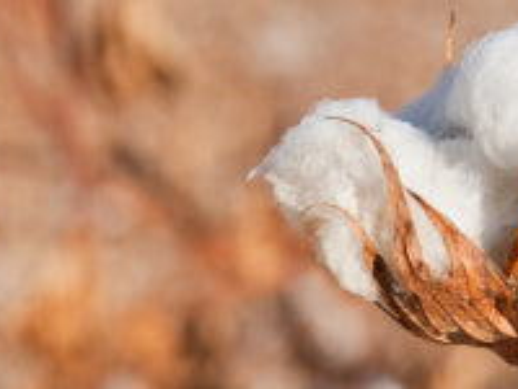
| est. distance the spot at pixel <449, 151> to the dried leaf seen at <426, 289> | 22 mm |
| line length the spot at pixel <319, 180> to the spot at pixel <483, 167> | 26 mm |
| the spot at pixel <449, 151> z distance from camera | 242 mm |
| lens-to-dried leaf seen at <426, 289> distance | 237 mm |
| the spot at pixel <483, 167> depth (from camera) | 238 mm |
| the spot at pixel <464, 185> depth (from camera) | 239 mm |
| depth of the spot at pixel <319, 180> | 246 mm |
